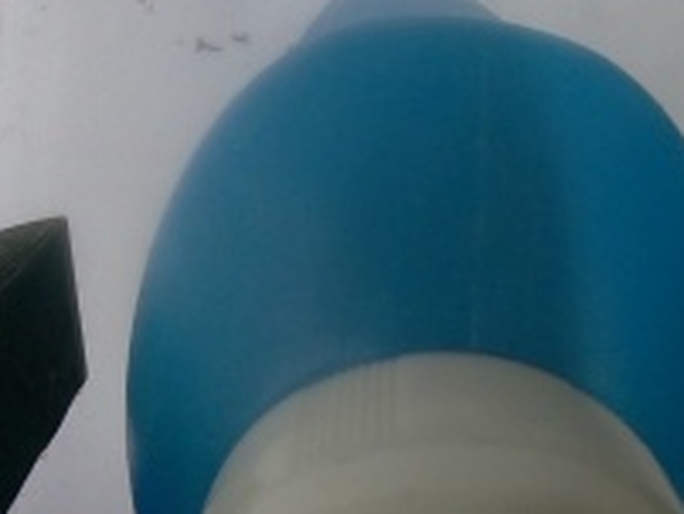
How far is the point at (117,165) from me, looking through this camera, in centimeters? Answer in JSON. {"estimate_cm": 22.3}
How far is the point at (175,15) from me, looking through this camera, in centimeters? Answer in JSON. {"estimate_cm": 20.8}
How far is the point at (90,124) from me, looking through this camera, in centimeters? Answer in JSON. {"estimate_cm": 21.9}
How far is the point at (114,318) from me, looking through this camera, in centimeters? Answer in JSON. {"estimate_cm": 24.1}
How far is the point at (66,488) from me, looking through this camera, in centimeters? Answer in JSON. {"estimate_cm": 26.5}
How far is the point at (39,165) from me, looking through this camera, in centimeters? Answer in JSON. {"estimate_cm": 22.4}
